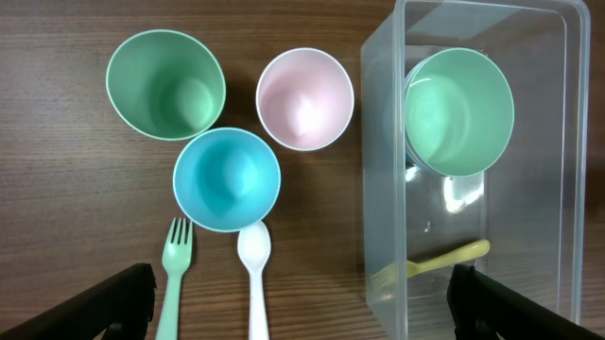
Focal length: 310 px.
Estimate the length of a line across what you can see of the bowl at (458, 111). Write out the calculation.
Actual size ~ 11.8 cm
Edges: (458, 48), (458, 177)
Size in the image = 177 - 48 = 129 px
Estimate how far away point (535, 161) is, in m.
0.32
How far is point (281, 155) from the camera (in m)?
0.31
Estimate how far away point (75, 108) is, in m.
0.27
